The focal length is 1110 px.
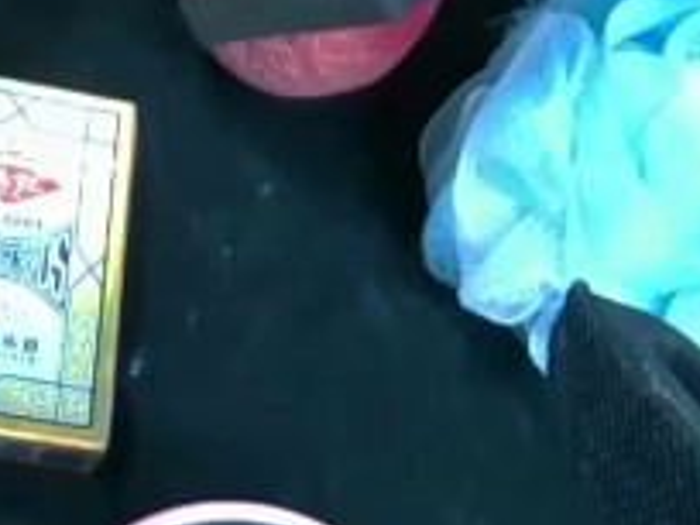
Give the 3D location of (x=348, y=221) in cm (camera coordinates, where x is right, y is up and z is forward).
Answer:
(-0.2, 1.1, 32.4)

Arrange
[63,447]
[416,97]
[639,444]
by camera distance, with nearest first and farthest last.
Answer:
[639,444], [63,447], [416,97]

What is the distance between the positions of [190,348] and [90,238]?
0.132 ft

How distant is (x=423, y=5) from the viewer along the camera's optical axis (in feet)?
0.94

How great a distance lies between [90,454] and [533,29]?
0.15m

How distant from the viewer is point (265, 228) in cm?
31.1

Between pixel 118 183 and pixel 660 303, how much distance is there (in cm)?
13.0

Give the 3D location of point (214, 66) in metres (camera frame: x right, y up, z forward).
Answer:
(-0.040, 0.056, 0.329)

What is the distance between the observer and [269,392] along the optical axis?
289mm

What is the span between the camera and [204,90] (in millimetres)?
323

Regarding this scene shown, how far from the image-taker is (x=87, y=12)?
0.32 m

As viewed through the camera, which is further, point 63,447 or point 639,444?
point 63,447

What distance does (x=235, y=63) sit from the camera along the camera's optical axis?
1.044ft

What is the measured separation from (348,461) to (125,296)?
0.233 ft

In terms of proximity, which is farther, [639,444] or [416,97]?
[416,97]

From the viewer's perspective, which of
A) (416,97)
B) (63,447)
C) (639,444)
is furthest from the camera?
(416,97)

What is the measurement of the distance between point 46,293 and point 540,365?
0.13 meters

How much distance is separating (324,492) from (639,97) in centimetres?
11.5

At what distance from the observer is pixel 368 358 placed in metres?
0.31

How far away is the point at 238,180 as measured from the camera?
31.5 centimetres

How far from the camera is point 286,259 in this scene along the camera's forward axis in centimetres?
31.0

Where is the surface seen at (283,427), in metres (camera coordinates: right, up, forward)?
(-0.017, -0.042, 0.287)
